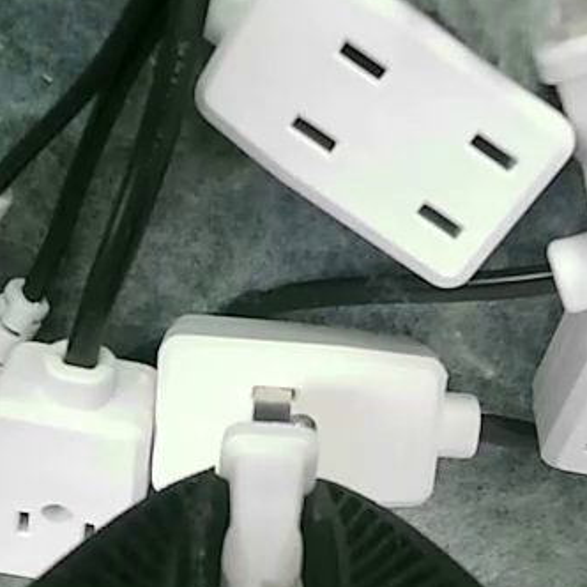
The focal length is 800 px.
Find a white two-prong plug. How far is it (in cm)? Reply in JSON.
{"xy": [271, 462], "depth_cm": 11.7}
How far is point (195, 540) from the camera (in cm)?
11.0
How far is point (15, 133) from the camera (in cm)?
13.5
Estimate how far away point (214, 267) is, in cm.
14.8
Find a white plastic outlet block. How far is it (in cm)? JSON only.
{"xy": [368, 409], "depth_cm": 14.3}
